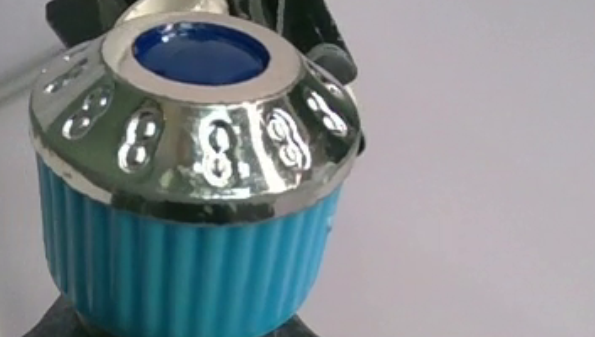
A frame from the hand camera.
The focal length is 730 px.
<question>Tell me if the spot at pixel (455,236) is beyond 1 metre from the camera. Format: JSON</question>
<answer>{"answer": false}</answer>
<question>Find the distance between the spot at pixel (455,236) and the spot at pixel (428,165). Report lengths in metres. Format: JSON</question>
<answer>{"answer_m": 0.086}</answer>
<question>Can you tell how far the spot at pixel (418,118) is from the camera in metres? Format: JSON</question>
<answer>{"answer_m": 0.856}</answer>
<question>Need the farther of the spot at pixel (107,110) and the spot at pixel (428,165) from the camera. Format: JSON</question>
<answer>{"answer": "spot at pixel (428,165)"}</answer>
